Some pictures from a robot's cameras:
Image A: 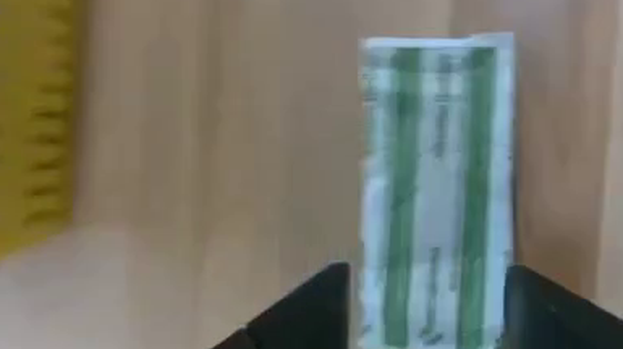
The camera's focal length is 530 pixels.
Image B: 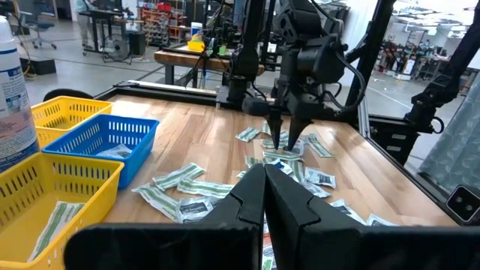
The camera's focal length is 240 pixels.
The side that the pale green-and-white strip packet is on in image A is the right.
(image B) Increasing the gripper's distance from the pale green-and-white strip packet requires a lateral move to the right.
